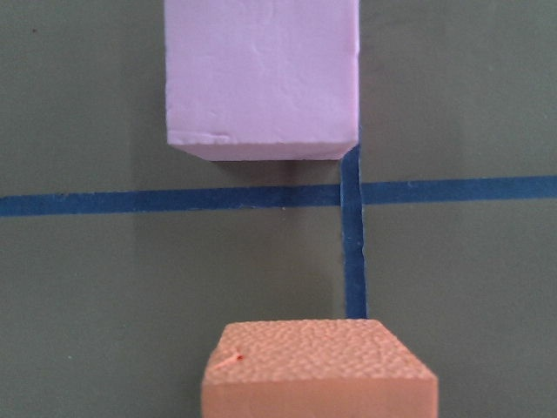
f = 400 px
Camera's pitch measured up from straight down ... 2 degrees
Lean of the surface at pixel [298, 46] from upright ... 89 degrees
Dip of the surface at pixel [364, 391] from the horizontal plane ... 4 degrees
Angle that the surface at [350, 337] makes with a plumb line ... 2 degrees
